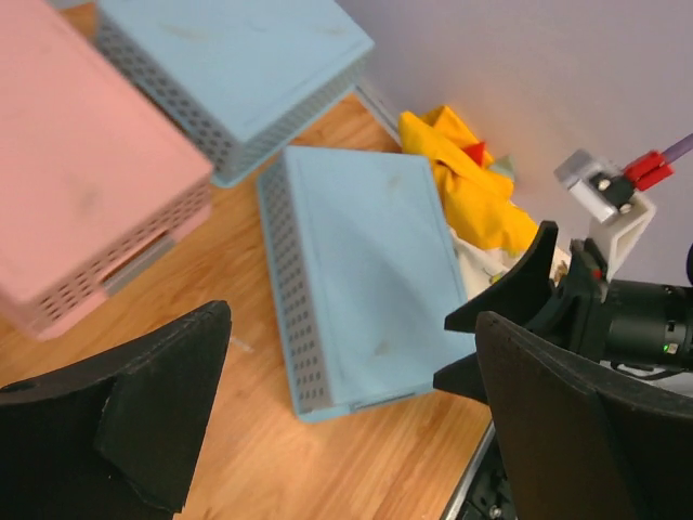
The real-world width of the blue basket near x=364, y=271 is close to 8.3 inches.
